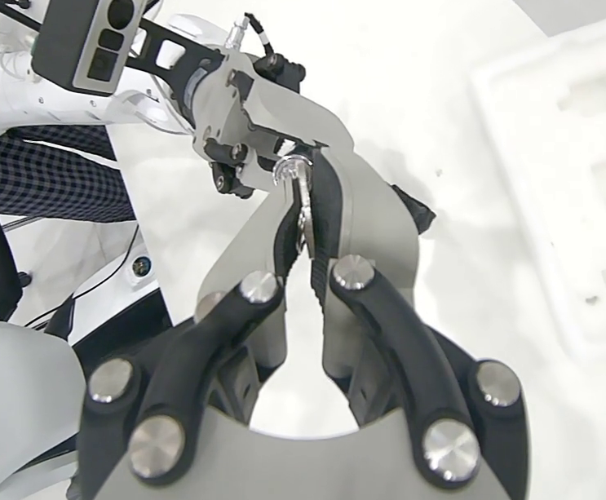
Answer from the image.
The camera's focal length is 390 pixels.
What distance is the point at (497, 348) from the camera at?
0.422 m

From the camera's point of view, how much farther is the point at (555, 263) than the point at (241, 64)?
0.131 m

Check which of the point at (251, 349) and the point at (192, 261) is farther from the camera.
the point at (192, 261)

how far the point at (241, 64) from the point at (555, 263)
0.339 m

